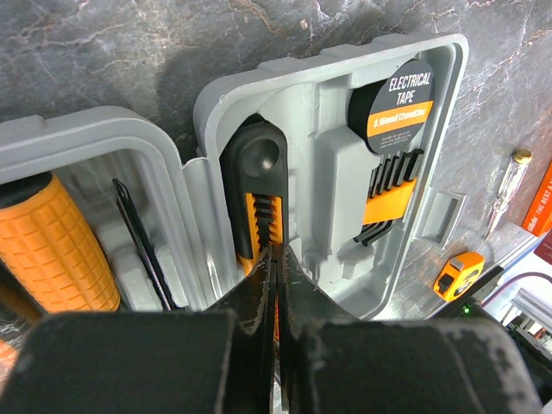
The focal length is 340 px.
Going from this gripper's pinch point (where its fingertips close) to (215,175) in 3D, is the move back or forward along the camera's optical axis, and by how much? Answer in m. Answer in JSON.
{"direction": "back", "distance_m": 0.044}

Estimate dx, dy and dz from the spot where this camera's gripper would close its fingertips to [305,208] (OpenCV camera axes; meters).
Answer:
(0.014, -0.019, 0.012)

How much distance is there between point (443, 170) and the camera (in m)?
0.242

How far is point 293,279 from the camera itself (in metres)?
0.101

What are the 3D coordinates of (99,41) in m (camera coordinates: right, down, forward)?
(-0.049, -0.045, 0.090)

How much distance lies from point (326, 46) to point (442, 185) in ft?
0.555

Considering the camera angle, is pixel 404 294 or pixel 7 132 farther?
pixel 404 294

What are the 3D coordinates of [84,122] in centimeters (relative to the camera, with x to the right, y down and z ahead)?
(-4.7, -2.0, 8.0)

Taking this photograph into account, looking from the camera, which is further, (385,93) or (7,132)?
(385,93)

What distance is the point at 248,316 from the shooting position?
0.243 ft

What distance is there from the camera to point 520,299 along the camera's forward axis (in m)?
0.743

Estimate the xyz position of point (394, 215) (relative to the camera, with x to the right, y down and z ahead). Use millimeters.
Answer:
(66, 4, 197)

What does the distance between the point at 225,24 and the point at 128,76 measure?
34 millimetres

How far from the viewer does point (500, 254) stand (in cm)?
48.5

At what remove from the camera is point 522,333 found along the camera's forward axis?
0.448 m

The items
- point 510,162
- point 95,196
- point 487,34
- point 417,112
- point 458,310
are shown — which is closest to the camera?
point 95,196

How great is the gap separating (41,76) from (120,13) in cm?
2.6

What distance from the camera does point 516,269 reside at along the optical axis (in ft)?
1.895

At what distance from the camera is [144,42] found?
0.315 feet

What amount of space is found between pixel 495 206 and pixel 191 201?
347mm

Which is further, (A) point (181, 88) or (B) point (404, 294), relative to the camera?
(B) point (404, 294)

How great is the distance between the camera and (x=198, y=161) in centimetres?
10.1

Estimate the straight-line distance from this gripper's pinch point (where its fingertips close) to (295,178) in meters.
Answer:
0.034

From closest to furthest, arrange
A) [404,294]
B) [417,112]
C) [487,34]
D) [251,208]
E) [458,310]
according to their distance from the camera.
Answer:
[251,208] → [417,112] → [487,34] → [404,294] → [458,310]

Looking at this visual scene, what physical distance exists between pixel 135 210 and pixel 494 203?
1.172ft

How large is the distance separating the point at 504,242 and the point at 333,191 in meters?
0.421

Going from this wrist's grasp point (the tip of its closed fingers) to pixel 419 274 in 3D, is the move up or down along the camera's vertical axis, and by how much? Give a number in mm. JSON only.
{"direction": "down", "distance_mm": 47}
